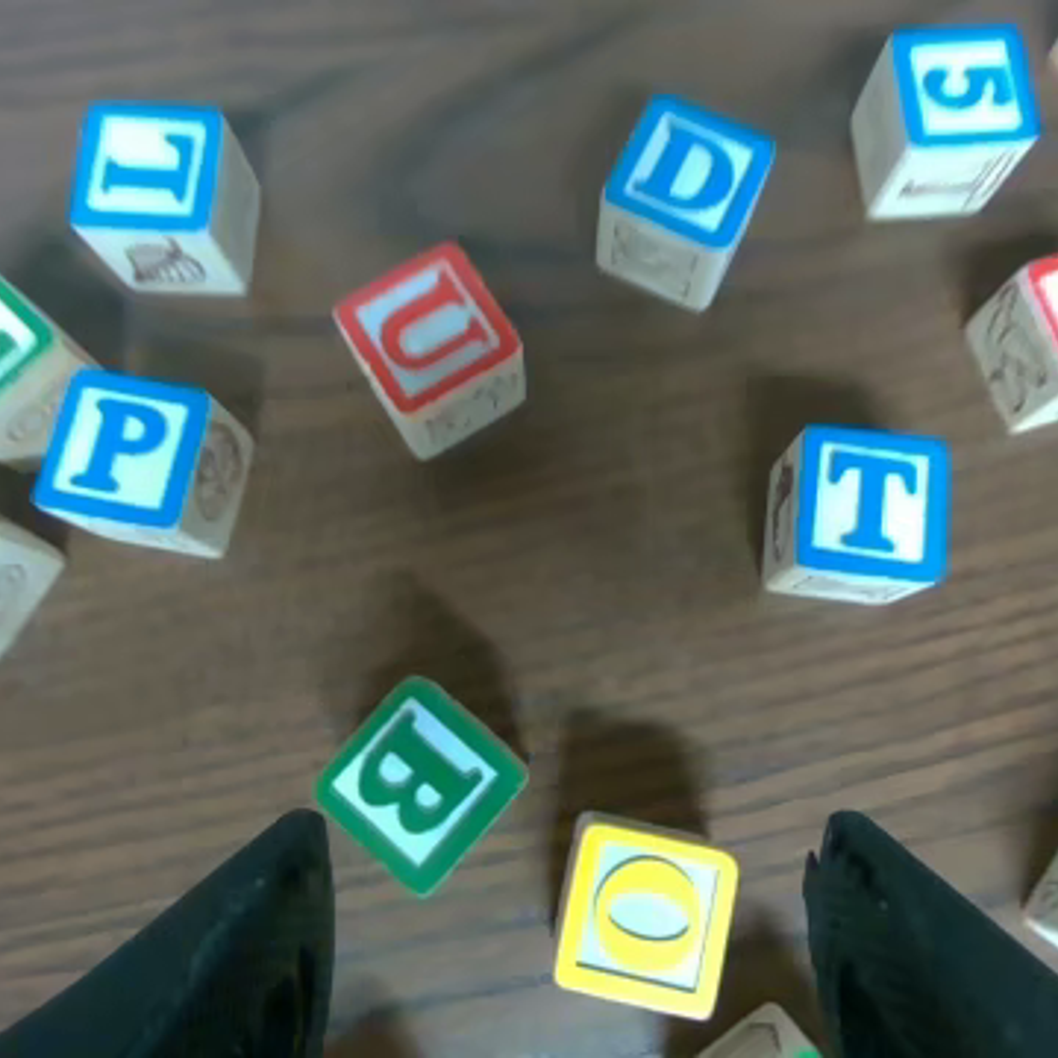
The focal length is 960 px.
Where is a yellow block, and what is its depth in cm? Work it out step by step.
Position in the image: (648, 912)
Edge pixels: (565, 901), (727, 933)
Span in the image = √((727 - 565)² + (933 - 901)²) = 165 px
Actual span ≈ 3.0 cm
Depth = focal length × actual span / span in the image = 960 × 3.0 / 165 = 17.5 cm
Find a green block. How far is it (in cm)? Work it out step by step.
Position in the image: (424, 777)
Edge pixels: (364, 844), (477, 720)
Span in the image = √((477 - 364)² + (844 - 720)²) = 168 px
Actual span ≈ 3.0 cm
Depth = focal length × actual span / span in the image = 960 × 3.0 / 168 = 17.1 cm
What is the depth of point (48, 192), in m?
0.236
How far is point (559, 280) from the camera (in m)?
0.233
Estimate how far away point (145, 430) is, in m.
0.191
